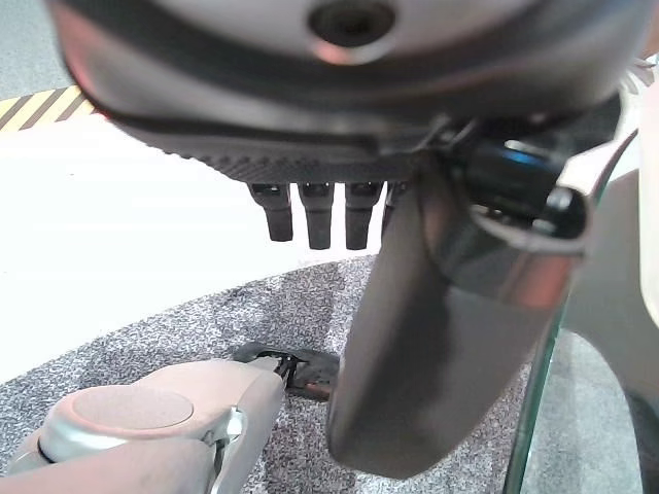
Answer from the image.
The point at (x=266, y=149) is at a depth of 6.1 cm.
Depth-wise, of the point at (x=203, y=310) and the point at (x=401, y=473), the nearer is the point at (x=401, y=473).
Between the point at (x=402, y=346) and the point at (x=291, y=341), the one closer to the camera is the point at (x=402, y=346).
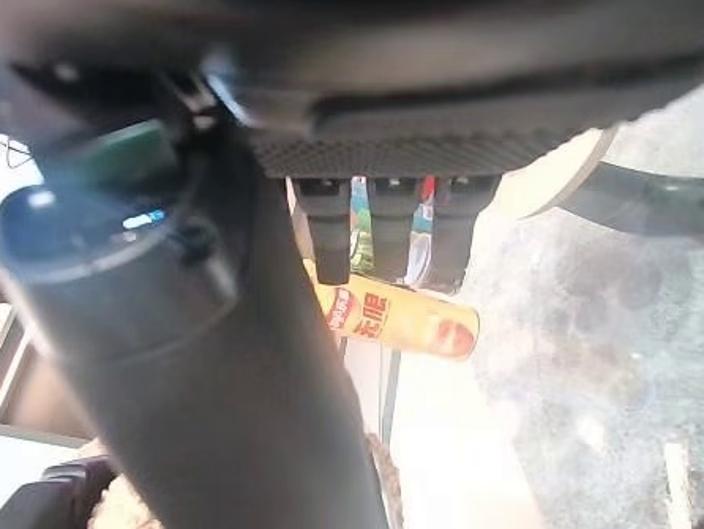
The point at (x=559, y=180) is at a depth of 41.5 cm.
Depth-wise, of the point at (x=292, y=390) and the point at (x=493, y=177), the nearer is the point at (x=292, y=390).
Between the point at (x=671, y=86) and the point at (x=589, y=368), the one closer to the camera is the point at (x=671, y=86).
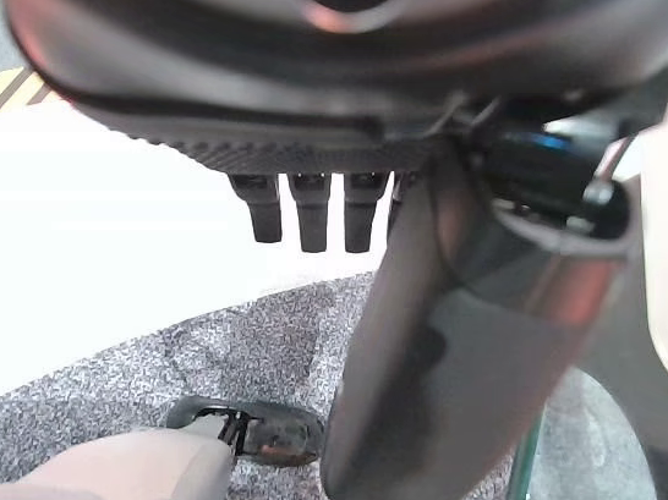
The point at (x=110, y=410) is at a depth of 42.2 cm.
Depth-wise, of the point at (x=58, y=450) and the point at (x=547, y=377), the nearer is the point at (x=547, y=377).
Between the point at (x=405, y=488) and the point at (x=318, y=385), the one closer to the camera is the point at (x=405, y=488).
